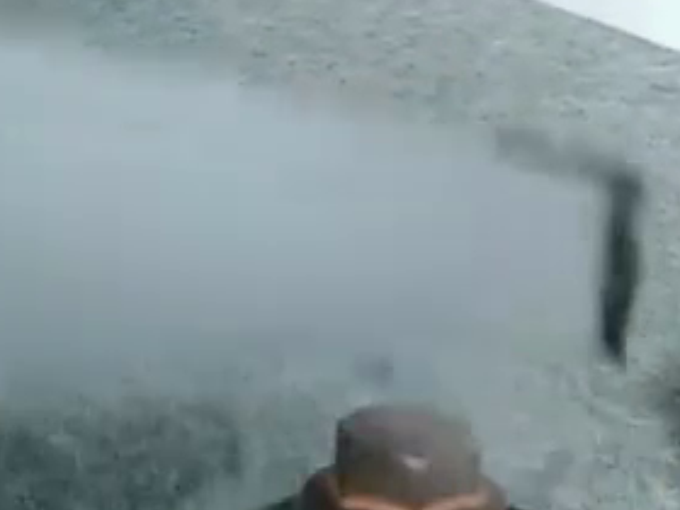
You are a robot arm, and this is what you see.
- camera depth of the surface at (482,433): 11.8 inches
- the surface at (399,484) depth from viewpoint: 4.4 inches
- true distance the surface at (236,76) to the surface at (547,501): 10.9 inches
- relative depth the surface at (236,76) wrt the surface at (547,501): 8.5 inches
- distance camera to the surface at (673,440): 11.6 inches
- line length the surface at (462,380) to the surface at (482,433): 1.0 inches
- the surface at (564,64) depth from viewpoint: 19.9 inches
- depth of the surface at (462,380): 12.6 inches
